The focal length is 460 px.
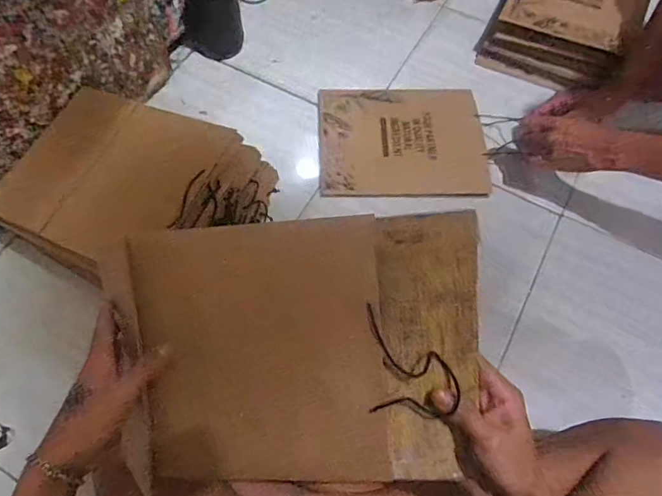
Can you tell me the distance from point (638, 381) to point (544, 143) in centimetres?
40.2

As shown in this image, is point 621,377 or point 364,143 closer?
point 621,377

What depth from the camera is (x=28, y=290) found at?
741 mm

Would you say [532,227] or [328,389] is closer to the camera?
[328,389]

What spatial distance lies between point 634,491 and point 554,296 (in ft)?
1.271

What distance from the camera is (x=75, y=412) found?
0.350 meters

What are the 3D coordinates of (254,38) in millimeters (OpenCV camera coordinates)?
(-170, -456, 1030)

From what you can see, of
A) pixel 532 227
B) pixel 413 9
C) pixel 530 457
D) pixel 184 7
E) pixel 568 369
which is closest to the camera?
pixel 530 457

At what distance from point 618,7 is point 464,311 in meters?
0.973

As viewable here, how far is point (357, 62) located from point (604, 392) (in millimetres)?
781

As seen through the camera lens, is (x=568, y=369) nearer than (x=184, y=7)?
Yes

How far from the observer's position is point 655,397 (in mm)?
722

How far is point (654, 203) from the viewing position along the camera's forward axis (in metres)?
0.934

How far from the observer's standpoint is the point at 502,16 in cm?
95.5

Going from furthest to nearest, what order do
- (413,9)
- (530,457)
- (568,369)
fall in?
(413,9)
(568,369)
(530,457)

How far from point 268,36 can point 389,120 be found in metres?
0.350

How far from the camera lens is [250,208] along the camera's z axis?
67.3 cm

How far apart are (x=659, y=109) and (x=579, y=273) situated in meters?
0.471

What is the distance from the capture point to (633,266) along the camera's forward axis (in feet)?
2.790

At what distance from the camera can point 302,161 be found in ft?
3.030

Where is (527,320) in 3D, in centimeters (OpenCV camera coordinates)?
(31.6, 11.9, 76.5)

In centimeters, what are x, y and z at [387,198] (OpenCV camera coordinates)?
(9.4, -8.2, 80.1)

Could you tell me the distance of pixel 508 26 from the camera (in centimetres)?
97.6
